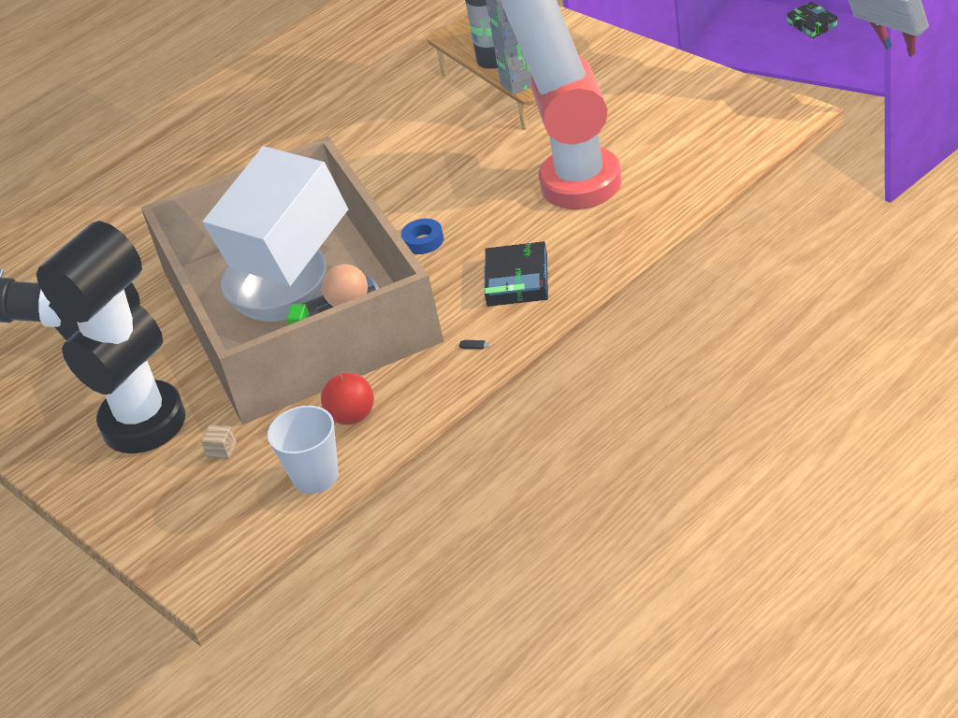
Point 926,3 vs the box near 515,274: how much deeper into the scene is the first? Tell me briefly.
0.83 meters, approximately.
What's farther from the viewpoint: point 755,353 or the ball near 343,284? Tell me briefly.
My answer is point 755,353.
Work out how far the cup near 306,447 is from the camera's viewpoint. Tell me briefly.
Approximately 2.23 meters.
